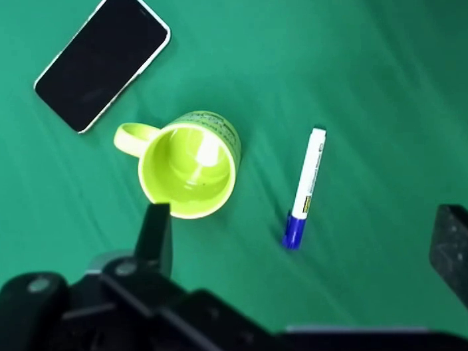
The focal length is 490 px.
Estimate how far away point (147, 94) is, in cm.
51.0
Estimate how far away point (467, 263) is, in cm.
13.9
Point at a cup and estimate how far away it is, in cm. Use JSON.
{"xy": [186, 152], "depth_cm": 51.5}
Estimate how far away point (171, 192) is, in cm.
47.6
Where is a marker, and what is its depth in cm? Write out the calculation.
Location: (295, 223)
Edges: (288, 248), (320, 128)
Apparent size = √((320 - 288)² + (248 - 128)²) = 124 px
True size ≈ 13.3 cm
Depth = focal length × true size / apparent size = 490 × 13.3 / 124 = 52.6 cm
